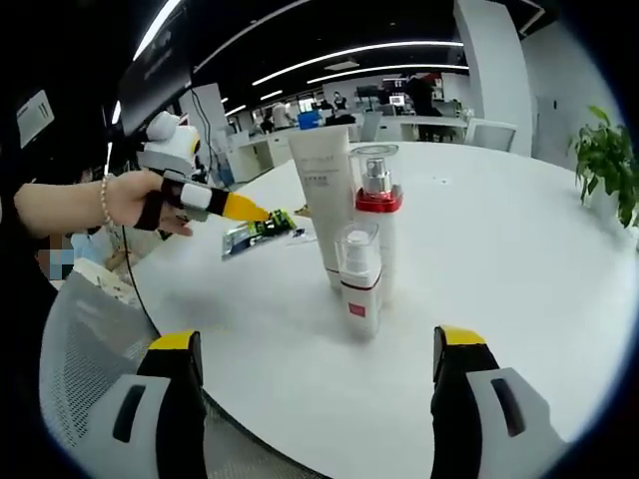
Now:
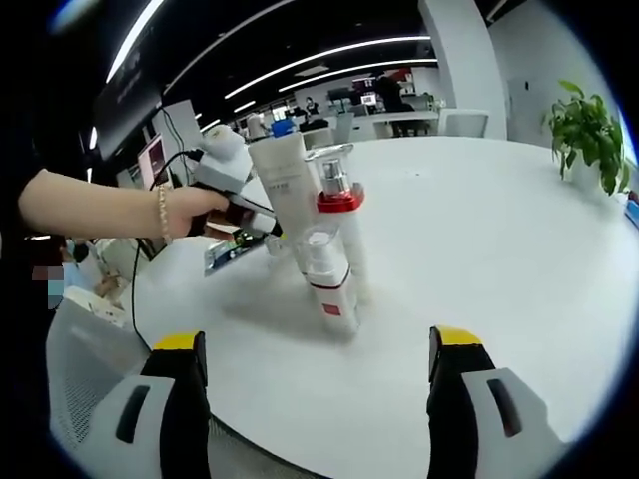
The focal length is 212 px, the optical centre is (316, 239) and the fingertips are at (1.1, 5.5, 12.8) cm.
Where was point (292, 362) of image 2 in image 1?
[307, 359]
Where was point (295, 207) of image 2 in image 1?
[331, 201]
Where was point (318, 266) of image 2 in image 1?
[351, 265]
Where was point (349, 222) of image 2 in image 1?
[387, 223]
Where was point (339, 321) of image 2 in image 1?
[362, 322]
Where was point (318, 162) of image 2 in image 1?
[361, 159]
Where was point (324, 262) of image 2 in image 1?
[359, 262]
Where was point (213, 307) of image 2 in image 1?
[227, 294]
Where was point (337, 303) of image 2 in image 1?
[365, 304]
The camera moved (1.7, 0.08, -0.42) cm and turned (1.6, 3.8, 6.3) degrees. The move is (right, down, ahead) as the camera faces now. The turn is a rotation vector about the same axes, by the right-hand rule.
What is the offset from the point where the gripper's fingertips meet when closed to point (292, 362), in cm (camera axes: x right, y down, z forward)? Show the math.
In image 1: (307, 359)
Lens distortion: too large to triangulate
Depth ≈ 19.2 cm
Right of the camera ≈ -2.6 cm
Down from the camera ≈ 12.8 cm
Offset = (right, down, depth) − fingertips = (-2.6, 12.8, 19.2) − (1.1, 5.5, 12.8) = (-3.7, 7.3, 6.4) cm
Would closing now pinch that exact spot? no
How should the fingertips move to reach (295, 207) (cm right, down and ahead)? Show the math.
In image 1: (331, 201)
Lens distortion: small
With the camera's turn undone = (331, 201) rotated by (-1.6, -3.8, -6.3) degrees = (313, 207)
Parallax in x = 313 − 295 = 18 px
Pixels from centre = 313 − 316 = -3 px
Depth = (focal length × move right − pixels from centre × move ahead) ÷ parallax = (212 × 1.7 − (-3) × (-0.42)) ÷ 18 = (360.4 − 1.26) ÷ 18 = 359.14 ÷ 18 = 20.0 cm
Right of the camera ≈ -2.1 cm
Down from the camera ≈ -3.1 cm
Offset = (right, down, depth) − fingertips = (-2.1, -3.1, 20.0) − (1.1, 5.5, 12.8) = (-3.2, -8.6, 7.2) cm
Would closing now pinch that exact spot? no
